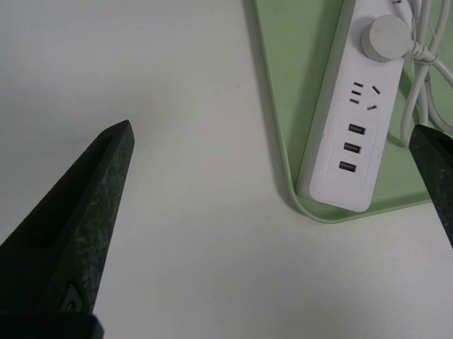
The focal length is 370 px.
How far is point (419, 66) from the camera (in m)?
0.280
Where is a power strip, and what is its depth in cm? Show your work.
Position in the image: (349, 131)
Edge pixels: (329, 58), (400, 75)
Apparent size = √((400 − 329)² + (75 − 58)²) = 73 px
True size ≈ 5.4 cm
Distance = focal length × true size ÷ apparent size = 370 × 5.4 ÷ 73 = 27.4 cm
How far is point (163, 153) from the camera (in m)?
0.280
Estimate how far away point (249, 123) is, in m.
0.291
